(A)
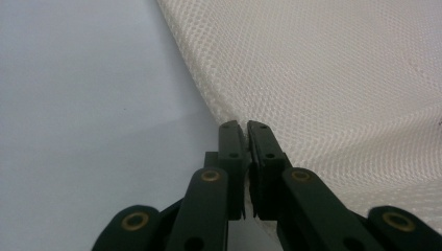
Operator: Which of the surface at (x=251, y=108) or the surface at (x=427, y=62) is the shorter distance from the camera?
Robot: surface at (x=251, y=108)
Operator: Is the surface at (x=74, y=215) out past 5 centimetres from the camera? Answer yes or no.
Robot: yes
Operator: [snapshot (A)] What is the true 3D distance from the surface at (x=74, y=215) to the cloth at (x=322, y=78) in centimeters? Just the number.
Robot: 16.7
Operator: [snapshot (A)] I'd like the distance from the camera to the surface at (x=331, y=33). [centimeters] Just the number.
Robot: 17.8
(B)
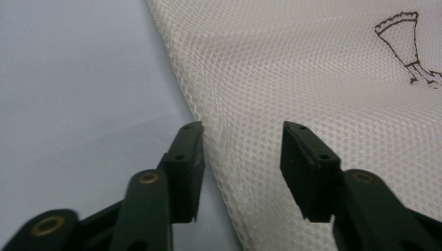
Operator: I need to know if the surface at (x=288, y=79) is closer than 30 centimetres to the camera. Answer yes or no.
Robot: yes
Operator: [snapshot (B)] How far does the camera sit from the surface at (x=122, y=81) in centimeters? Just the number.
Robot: 13.5
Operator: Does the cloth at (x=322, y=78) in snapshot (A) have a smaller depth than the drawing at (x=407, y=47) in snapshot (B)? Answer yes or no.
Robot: yes
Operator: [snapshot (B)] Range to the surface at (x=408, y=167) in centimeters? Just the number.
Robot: 13.4
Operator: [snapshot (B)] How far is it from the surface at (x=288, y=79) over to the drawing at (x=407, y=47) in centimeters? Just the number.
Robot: 12.9
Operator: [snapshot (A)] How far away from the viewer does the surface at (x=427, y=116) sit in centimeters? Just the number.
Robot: 16.3
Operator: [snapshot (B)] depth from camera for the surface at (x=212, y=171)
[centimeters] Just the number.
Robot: 10.7
